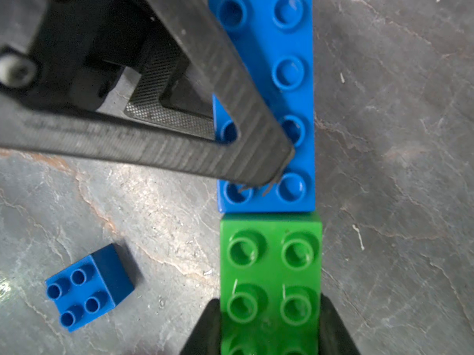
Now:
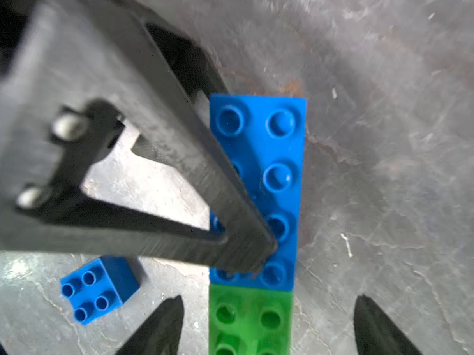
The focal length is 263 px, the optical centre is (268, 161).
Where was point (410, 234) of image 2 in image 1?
[424, 224]
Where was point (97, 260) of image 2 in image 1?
[88, 258]
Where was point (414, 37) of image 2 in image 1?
[422, 21]
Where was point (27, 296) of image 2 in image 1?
[7, 303]
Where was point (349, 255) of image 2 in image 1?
[362, 247]
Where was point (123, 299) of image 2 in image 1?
[116, 301]
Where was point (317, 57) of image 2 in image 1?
[324, 41]
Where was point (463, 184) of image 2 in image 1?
out of view
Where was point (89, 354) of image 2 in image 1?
out of view
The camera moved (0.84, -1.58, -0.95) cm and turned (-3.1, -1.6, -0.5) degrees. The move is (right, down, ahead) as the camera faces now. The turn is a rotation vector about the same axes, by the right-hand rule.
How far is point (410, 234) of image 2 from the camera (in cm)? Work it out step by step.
In image 1: (424, 224)
Lens distortion: small, but non-square pixels can throw off triangulation
Depth ≈ 16.7 cm
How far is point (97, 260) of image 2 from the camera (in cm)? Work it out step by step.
In image 1: (88, 258)
Lens distortion: small, but non-square pixels can throw off triangulation
Depth ≈ 16.4 cm
